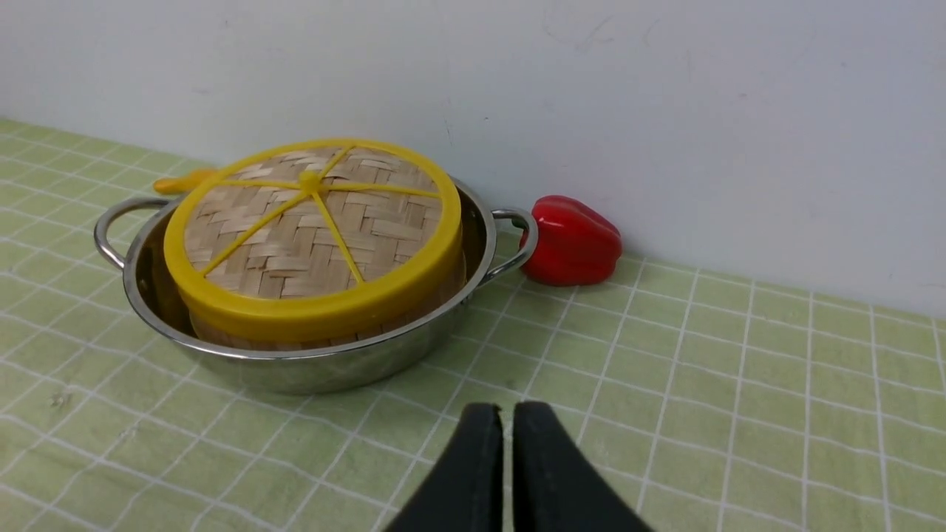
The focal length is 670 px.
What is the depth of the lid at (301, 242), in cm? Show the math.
Actual size ~ 21.1 cm
Edges: (168, 265), (459, 215)
Apparent size = sqrt((459 - 168)**2 + (265 - 215)**2) = 295 px
Distance from the camera = focal length * actual size / apparent size = 670 * 21.1 / 295 = 47.9 cm
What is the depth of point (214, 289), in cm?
45.6
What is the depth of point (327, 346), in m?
0.453
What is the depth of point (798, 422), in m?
0.473
